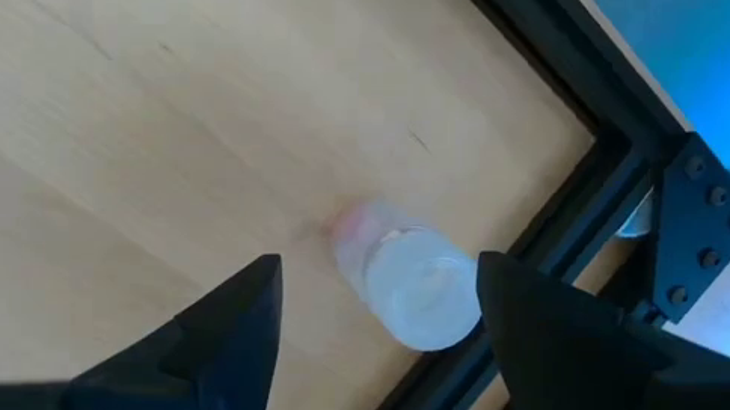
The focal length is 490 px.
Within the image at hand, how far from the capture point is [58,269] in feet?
0.53

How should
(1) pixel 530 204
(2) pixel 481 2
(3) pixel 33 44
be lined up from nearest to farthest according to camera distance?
(3) pixel 33 44, (2) pixel 481 2, (1) pixel 530 204

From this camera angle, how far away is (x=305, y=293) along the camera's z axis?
0.629 feet

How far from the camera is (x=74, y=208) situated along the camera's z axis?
0.16 metres

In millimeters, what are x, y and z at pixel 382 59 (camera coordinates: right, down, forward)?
(6, -53, 181)

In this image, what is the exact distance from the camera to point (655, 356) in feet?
0.22

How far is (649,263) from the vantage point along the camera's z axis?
0.705ft

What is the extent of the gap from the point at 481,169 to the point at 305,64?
8.3cm

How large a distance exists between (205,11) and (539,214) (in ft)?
0.51

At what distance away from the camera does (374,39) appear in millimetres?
179

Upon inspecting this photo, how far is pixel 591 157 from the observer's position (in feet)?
0.70

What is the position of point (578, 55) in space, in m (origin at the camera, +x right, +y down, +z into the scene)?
(0.079, -0.056, 0.188)

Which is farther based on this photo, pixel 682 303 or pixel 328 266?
pixel 682 303

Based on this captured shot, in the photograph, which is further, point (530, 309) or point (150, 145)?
point (150, 145)

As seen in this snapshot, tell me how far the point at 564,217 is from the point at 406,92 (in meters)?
0.08

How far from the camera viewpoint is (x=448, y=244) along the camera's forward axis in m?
0.14

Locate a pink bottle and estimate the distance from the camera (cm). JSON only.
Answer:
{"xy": [414, 278], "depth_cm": 14.0}

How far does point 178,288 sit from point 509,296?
12.6 centimetres
